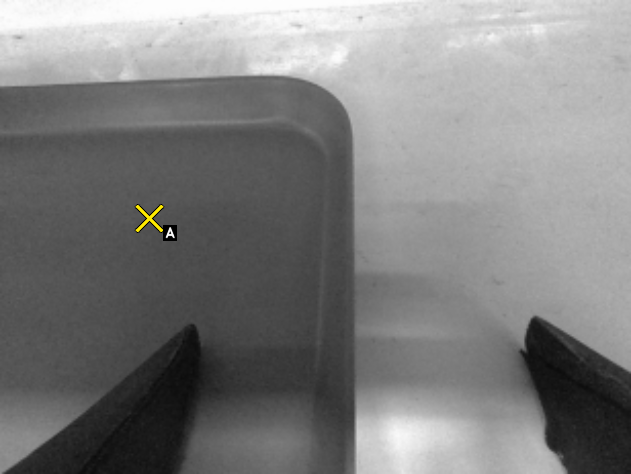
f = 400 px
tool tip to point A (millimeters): 83
